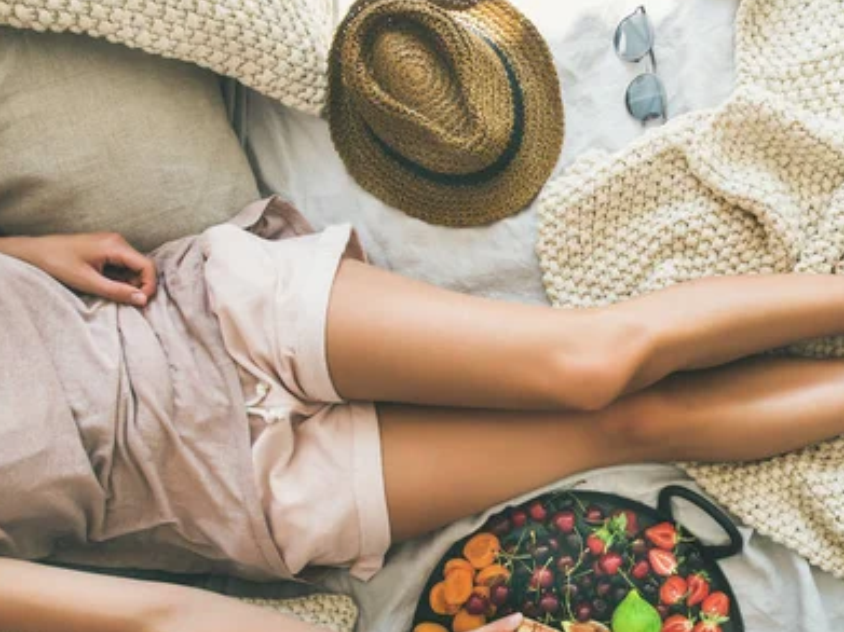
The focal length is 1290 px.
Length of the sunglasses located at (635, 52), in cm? 13 cm
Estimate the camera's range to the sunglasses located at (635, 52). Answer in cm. 154 cm
